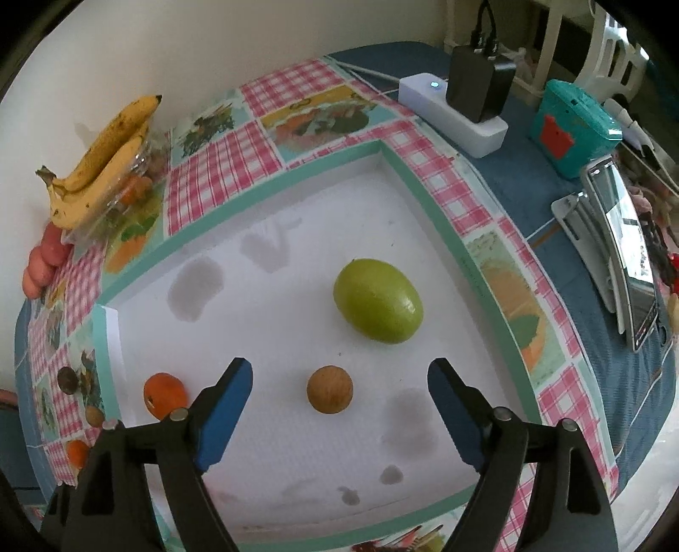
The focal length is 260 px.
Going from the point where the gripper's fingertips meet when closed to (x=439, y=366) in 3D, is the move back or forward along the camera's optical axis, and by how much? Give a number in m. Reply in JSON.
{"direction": "back", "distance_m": 0.033}

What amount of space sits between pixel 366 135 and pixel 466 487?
0.280m

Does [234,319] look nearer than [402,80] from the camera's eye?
Yes

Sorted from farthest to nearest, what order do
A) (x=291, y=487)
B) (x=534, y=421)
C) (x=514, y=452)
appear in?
(x=291, y=487)
(x=534, y=421)
(x=514, y=452)

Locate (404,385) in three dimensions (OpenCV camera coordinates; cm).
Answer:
(3.9, 5.6, 14.5)

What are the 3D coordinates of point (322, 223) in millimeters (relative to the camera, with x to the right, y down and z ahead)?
(-11, -48, 182)

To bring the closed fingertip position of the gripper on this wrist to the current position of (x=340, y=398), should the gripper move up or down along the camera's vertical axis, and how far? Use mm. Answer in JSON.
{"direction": "down", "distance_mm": 20}

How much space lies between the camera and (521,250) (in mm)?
159

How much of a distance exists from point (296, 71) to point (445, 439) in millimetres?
445

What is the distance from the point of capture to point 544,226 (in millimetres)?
160

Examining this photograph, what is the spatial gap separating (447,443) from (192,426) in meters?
0.141

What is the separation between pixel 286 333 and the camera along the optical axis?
0.537 feet

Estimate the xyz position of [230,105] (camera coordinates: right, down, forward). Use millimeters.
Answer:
(-150, -259, 270)

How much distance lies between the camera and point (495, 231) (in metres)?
0.166

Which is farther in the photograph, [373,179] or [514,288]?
[373,179]

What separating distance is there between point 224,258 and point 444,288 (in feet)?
0.525

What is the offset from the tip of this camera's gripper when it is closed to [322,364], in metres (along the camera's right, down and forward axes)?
(-0.011, 0.008, 0.026)

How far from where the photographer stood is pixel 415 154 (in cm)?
18.7

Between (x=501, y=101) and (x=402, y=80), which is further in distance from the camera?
(x=402, y=80)

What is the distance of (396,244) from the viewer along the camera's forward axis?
17.0cm

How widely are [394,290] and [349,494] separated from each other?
0.132m

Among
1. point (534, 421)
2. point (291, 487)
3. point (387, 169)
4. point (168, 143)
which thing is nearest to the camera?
point (534, 421)

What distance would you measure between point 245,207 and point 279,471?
0.608ft

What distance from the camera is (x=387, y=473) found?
0.428ft

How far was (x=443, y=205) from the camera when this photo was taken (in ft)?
0.578

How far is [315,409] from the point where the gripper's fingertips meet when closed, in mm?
32

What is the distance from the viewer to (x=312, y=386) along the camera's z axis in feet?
0.436
